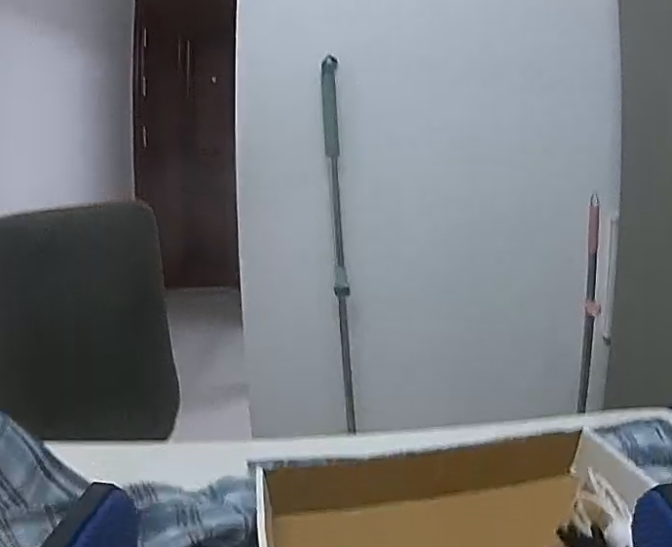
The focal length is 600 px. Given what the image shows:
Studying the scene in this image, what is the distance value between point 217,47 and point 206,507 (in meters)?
3.944

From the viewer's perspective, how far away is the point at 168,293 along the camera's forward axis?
13.614ft

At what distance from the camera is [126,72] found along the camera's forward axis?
387.5 centimetres

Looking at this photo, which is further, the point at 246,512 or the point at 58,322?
the point at 58,322

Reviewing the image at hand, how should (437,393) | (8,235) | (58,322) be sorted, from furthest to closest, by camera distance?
1. (437,393)
2. (58,322)
3. (8,235)

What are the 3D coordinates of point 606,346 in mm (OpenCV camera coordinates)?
(725, 191, 1487)

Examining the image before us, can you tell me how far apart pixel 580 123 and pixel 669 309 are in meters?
0.527

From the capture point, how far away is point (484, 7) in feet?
4.376

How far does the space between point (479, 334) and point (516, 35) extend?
0.763m

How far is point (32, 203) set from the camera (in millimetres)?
2676

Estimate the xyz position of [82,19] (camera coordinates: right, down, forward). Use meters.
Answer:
(-1.504, -1.493, 3.073)

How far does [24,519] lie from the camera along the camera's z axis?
26.7 cm

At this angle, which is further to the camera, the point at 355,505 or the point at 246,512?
the point at 355,505

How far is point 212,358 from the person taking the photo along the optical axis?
3050 millimetres

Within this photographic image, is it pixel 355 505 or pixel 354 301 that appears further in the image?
pixel 354 301

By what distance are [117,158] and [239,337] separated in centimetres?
153.6

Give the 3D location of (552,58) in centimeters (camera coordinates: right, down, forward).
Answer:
(52.5, -54.0, 135.1)

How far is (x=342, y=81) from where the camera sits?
1.383m

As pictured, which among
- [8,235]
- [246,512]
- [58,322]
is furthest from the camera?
[58,322]

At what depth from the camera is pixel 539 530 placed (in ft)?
1.143

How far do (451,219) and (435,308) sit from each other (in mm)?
225

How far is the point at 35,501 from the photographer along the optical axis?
0.285m

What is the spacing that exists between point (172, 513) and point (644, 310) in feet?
4.086
